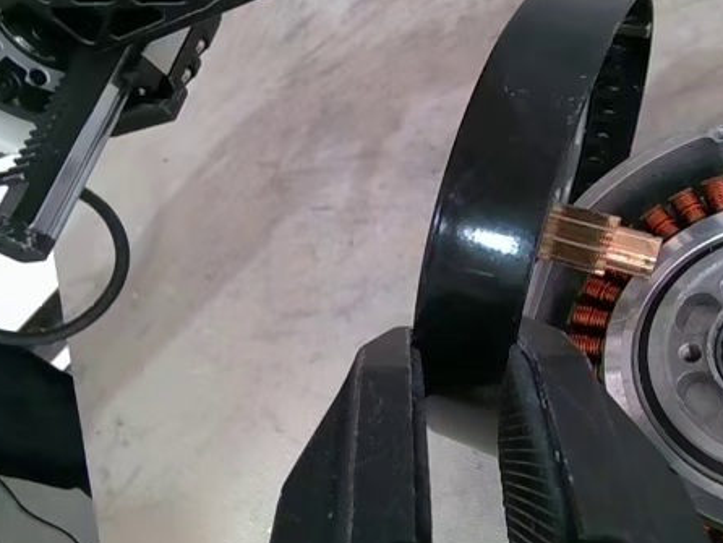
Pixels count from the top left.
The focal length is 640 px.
- Find the depth of pixel <143, 89>. In m, please.
- 0.156 m
- Find the depth of pixel <214, 378>. In m, please.
- 0.235 m
- Find the depth of pixel <671, 143>. In m, please.
- 0.124 m
- Find the depth of pixel <573, 453>. In m, please.
- 0.063 m
- Find the depth of pixel <102, 7>. In m, please.
- 0.127 m
- Find the depth of pixel <208, 240>. In m, please.
- 0.272 m
- If I drew a straight line from pixel <143, 89> to pixel <556, 404>, how long would it be? In m, please.
- 0.127 m
